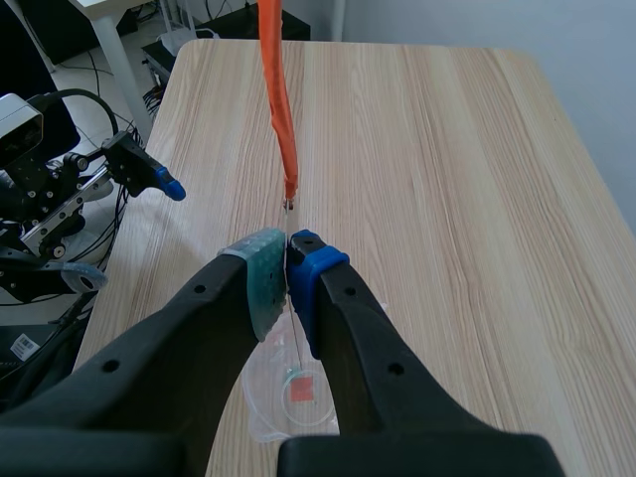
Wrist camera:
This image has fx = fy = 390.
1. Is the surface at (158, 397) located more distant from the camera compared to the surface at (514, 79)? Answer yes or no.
no
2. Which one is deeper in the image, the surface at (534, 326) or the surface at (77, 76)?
surface at (77, 76)
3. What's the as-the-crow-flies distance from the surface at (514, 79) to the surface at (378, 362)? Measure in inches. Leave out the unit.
27.8
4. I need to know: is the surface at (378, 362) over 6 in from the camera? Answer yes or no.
no
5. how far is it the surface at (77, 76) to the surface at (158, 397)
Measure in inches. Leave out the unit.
87.1
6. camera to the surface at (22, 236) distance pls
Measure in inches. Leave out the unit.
12.3
